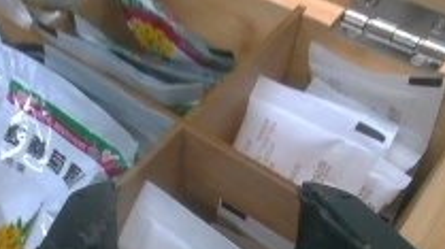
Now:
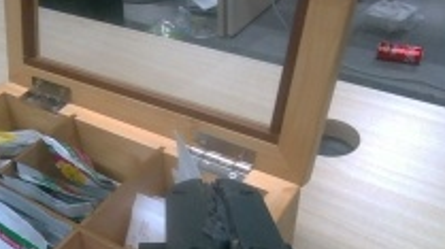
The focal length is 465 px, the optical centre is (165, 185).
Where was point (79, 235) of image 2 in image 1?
[182, 134]
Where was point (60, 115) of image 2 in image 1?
out of view
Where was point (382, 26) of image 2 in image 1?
out of view
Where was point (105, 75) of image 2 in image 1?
out of view
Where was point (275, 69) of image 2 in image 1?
out of view
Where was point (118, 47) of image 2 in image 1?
out of view
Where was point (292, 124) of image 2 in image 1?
out of view
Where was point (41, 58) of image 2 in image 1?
out of view
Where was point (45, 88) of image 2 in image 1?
out of view
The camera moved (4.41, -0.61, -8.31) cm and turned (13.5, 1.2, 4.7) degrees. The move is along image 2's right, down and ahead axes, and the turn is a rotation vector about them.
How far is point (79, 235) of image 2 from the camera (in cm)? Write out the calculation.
In image 1: (182, 134)
Lens distortion: small
With the camera's turn undone = (182, 134) rotated by (-13.5, -1.2, -4.7) degrees = (173, 243)
Shift in x = 173 - 79 = 94 px
Pixels from centre = 173 - 165 = 8 px
Depth = (focal length · move right - pixels from centre · move ahead) / shift = (465 · 4.41 - 8 · (-8.31)) / 94 = (2050.65 - (-66.48)) / 94 = 2117.13 / 94 = 22.5 cm
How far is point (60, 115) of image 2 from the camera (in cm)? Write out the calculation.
In image 1: out of view, so can't triangulate
Depth by eye ≈ 30.2 cm
